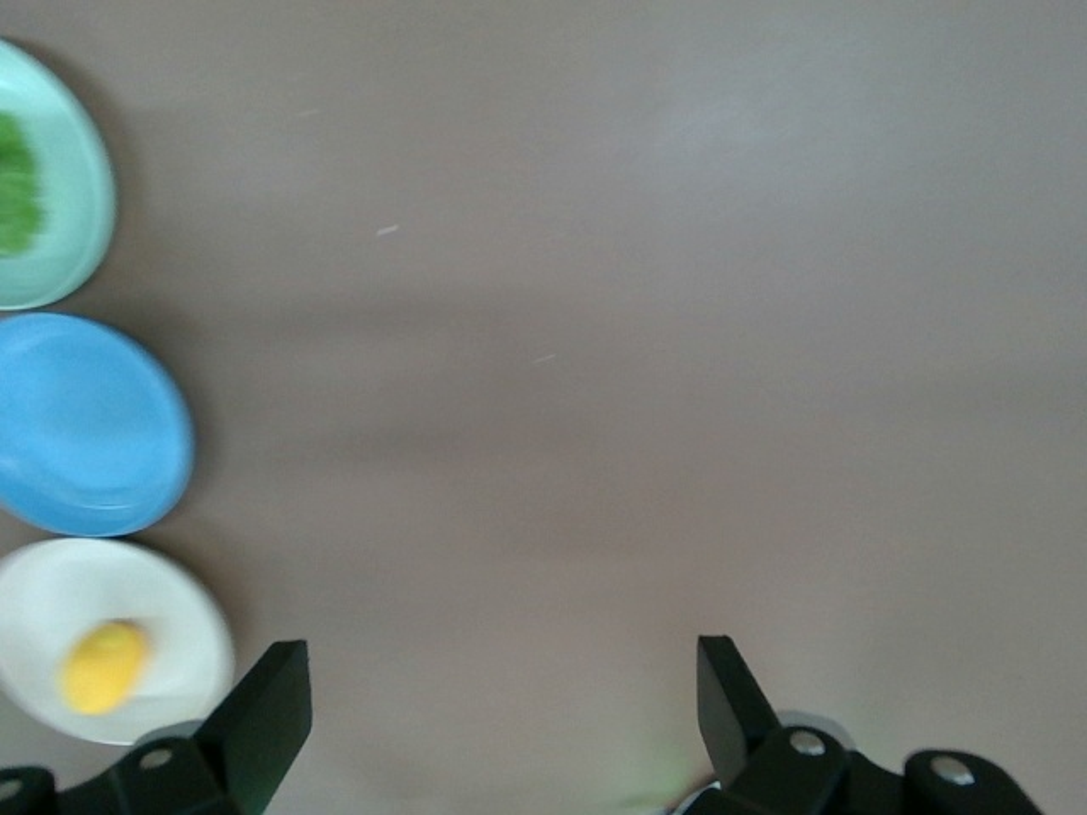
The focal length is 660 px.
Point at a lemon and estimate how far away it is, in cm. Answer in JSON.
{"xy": [102, 668], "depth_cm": 57.6}
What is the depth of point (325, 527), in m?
0.591
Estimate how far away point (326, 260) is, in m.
0.519
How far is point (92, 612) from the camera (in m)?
0.612
